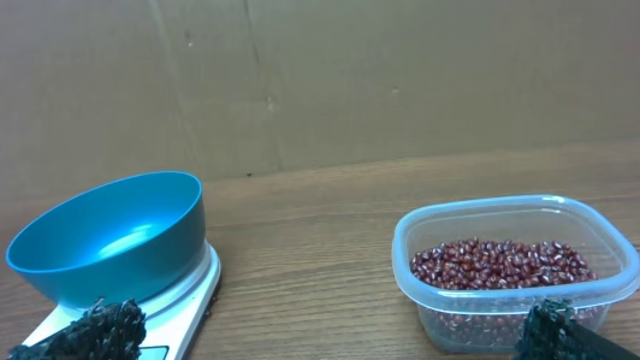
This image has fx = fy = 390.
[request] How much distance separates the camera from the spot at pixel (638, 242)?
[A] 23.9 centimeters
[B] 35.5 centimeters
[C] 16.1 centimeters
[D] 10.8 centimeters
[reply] B
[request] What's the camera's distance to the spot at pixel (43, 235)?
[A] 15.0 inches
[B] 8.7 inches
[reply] A
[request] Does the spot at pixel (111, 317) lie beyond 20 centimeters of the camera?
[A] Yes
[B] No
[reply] B
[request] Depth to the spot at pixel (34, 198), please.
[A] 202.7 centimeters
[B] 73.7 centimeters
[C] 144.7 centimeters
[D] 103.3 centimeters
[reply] B
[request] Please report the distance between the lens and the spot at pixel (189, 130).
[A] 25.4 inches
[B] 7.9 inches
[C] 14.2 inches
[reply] A
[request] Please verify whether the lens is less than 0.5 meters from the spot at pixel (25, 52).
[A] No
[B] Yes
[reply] A
